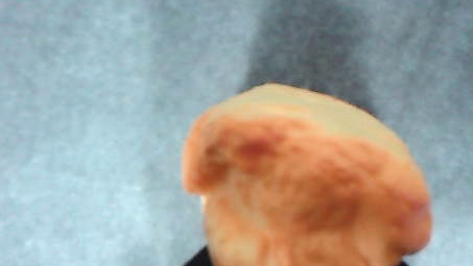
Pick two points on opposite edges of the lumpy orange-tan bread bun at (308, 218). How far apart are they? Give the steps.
Physical size: about 4.2 cm
Edge pixels: (213, 264), (418, 167)
Size in the image = sqrt((418 - 213)^2 + (264 - 167)^2) = 227 px
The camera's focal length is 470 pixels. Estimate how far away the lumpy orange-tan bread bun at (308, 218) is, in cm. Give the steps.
Depth = focal length * physical size / size in the image = 470 * 4.2 / 227 = 8.7 cm
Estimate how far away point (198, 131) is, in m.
0.090
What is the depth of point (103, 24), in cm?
12.4
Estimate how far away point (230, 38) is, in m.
0.121
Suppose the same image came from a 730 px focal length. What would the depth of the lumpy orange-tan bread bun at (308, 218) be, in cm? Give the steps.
Depth = focal length * physical size / size in the image = 730 * 4.2 / 227 = 13.5 cm
